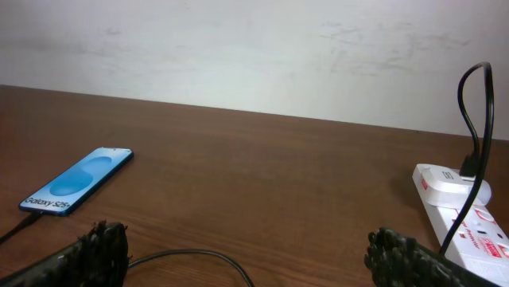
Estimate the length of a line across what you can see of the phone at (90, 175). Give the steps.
Physical size ~ 15.8 cm
Edge pixels: (38, 212), (128, 149)
Size in pixels = sqrt((128 - 38)**2 + (212 - 149)**2) = 110 px
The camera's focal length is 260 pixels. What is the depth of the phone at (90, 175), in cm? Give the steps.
Depth = focal length * physical size / size in pixels = 260 * 15.8 / 110 = 37.3 cm
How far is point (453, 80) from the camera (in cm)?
51.1
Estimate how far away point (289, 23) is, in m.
0.538
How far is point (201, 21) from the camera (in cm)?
58.0
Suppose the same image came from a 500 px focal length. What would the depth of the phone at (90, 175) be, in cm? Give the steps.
Depth = focal length * physical size / size in pixels = 500 * 15.8 / 110 = 71.8 cm
